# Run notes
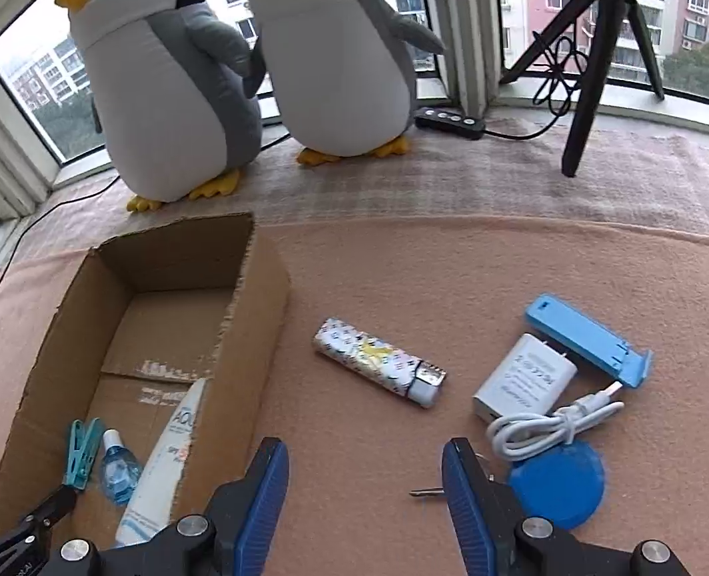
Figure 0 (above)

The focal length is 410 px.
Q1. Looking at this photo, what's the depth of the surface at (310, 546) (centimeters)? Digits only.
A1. 18.1

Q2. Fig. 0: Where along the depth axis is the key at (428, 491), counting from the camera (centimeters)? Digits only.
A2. 18.3

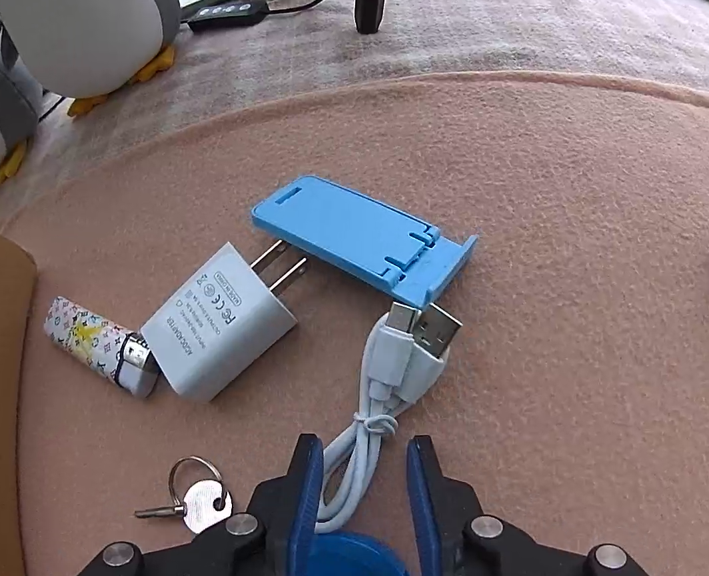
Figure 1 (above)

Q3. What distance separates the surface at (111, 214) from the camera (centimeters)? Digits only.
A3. 19.5

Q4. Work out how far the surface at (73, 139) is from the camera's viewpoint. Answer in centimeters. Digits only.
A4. 24.9

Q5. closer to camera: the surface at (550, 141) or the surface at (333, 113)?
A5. surface at (550, 141)

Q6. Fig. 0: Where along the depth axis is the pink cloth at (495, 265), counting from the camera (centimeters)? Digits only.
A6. 26.1

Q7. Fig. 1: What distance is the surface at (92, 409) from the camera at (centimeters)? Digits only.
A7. 15.2

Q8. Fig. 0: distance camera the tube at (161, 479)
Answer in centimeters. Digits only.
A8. 18.5

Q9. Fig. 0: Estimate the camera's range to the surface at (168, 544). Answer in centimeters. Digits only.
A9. 6.3

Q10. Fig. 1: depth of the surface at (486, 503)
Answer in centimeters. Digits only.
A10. 11.2

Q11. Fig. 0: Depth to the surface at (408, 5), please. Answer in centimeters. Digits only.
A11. 33.6

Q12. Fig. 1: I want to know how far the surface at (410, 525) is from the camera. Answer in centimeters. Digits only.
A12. 11.3

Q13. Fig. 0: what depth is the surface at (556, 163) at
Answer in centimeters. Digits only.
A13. 31.3

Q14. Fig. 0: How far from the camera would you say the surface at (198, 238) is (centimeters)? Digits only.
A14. 26.8

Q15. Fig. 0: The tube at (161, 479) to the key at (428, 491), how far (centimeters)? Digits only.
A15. 14.1

